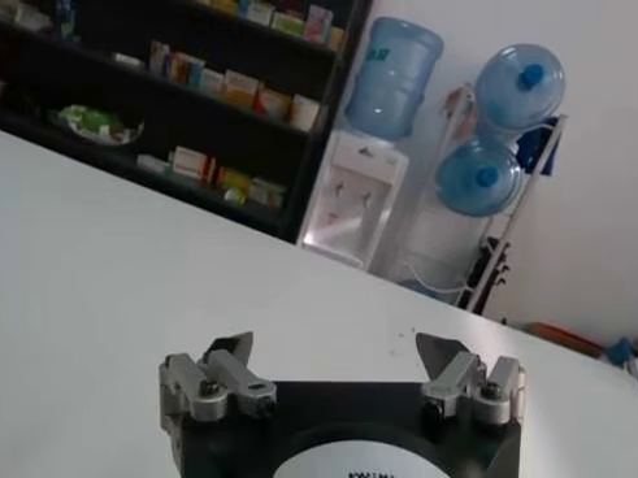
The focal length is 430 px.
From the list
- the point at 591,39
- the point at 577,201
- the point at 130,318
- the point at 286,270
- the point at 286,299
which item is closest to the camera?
the point at 130,318

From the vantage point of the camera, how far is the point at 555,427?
1.500 feet

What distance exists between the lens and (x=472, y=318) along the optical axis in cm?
64.7

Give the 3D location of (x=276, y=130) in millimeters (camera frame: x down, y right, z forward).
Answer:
(-472, -188, 1877)

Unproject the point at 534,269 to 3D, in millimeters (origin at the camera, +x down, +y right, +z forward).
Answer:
(136, 959, 1912)

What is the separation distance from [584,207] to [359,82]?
107.9cm

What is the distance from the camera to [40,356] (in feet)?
1.066

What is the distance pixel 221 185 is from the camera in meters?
1.919

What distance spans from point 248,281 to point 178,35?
5.609ft

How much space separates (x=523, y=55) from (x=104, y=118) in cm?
163.5

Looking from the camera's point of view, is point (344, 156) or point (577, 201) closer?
point (344, 156)

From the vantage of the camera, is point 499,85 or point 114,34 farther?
point 114,34

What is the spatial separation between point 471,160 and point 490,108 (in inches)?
6.97

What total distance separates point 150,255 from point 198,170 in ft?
4.837

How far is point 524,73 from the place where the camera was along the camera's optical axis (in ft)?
4.181

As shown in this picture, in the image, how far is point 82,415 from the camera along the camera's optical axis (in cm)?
29.1

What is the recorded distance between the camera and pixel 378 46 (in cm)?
147.1

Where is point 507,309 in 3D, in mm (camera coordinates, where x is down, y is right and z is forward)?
(329, 874, 1994)

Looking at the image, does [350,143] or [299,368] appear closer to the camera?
[299,368]

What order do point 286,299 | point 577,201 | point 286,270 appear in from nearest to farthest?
point 286,299 → point 286,270 → point 577,201

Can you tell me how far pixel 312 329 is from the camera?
482 mm

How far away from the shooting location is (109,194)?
0.640m

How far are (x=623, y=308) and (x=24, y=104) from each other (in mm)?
2841
